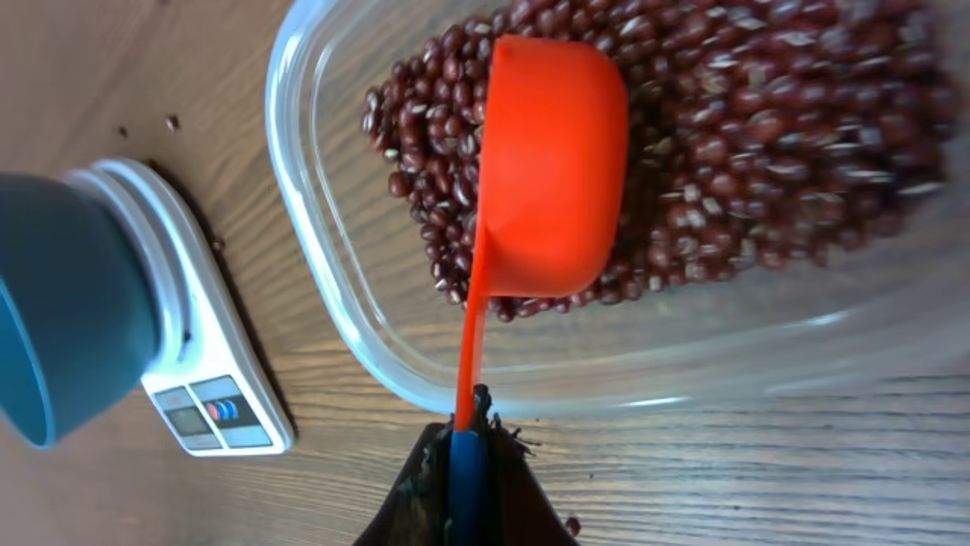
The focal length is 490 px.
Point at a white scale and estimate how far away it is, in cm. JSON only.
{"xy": [203, 379], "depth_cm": 32.9}
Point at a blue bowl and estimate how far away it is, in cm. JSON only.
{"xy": [79, 319], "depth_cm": 24.9}
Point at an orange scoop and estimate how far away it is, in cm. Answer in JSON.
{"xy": [556, 122], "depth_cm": 9.8}
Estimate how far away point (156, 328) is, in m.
0.295
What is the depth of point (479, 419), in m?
0.081
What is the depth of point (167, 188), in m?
0.304
